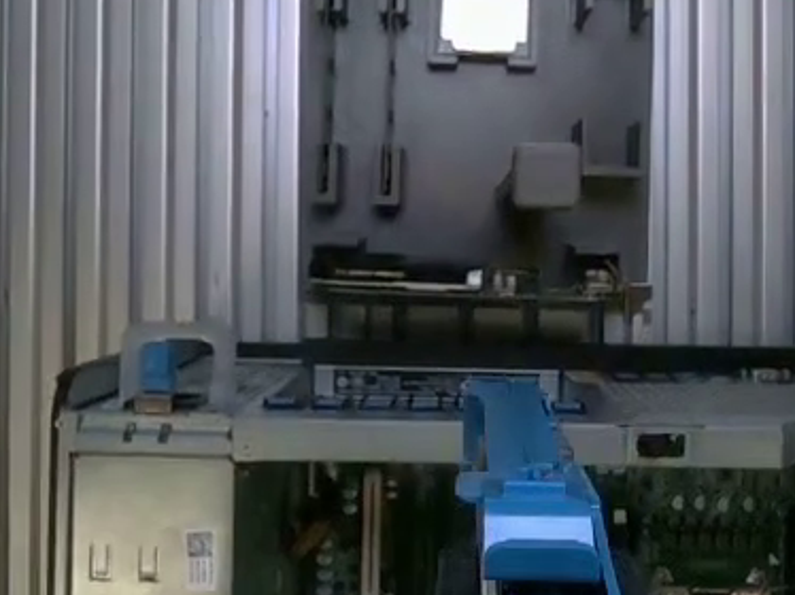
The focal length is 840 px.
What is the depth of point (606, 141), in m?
0.496
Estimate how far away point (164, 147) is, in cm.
50.1
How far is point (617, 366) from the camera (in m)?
0.487
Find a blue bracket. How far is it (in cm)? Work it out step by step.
Location: (549, 585)
Opposite edges: (482, 571), (611, 556)
Apparent size = √((611 - 482)² + (571 - 556)²) = 130 px
True size ≈ 1.8 cm
Depth = focal length · true size / apparent size = 840 · 1.8 / 130 = 11.6 cm
